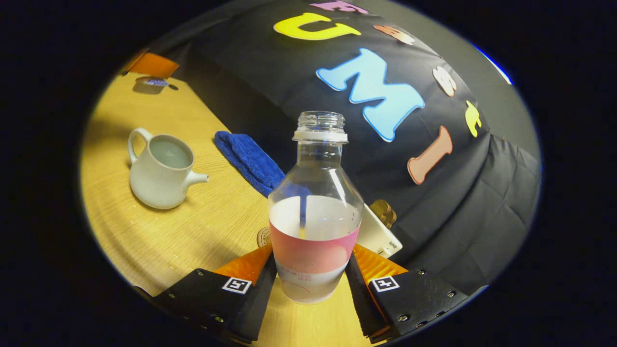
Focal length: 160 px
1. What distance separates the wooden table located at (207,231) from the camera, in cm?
That's 15 cm.
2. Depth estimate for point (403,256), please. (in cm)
Roughly 59 cm.
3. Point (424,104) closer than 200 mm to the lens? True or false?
false
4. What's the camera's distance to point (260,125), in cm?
Somewhere near 44 cm.
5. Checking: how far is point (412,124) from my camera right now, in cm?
Somewhere near 45 cm.
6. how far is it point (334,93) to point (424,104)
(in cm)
The distance is about 41 cm.
